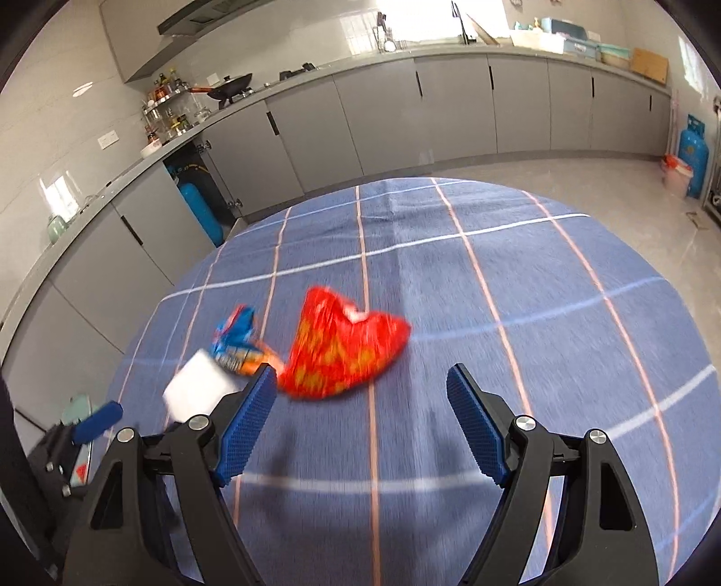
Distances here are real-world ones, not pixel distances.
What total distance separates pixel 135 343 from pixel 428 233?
0.352 meters

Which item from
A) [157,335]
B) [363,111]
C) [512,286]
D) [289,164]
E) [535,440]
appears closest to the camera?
[535,440]

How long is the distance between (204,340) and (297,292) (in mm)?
102

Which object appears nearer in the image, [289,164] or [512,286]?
[512,286]

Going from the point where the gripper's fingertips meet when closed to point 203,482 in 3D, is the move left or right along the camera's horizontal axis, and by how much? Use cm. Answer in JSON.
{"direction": "left", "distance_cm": 3.9}

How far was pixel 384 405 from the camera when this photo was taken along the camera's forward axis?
0.156 metres

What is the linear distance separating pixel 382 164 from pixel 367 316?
5.153 feet

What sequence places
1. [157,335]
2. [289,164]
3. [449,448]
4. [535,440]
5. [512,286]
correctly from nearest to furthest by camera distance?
[535,440]
[449,448]
[512,286]
[157,335]
[289,164]

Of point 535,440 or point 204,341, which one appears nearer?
point 535,440

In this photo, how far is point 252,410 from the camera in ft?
0.289

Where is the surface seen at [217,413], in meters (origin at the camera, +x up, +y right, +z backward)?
(-0.039, -0.048, -0.078)

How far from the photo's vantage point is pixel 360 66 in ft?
3.467

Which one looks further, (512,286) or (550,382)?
(512,286)

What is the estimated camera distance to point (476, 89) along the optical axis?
1.120 m

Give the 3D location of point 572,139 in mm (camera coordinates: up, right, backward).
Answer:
(1074, 1441, -1249)

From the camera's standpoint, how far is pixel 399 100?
1206 millimetres

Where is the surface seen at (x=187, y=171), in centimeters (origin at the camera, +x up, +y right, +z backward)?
(79.8, -110.8, -140.0)

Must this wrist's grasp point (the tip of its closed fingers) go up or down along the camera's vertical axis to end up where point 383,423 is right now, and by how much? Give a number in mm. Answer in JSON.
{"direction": "down", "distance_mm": 36}

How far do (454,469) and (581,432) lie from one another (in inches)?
2.98

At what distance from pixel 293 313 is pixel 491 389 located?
0.523 feet

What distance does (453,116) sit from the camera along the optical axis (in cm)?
126.4

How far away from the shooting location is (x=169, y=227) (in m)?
1.006

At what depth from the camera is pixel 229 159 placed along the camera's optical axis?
139.3 cm

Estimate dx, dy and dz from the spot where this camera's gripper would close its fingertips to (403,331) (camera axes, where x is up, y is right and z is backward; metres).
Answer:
(0.016, 0.023, -0.029)

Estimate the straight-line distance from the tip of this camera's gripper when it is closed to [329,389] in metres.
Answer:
0.039

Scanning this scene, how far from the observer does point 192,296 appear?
0.275 metres

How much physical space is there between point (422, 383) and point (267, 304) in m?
0.152
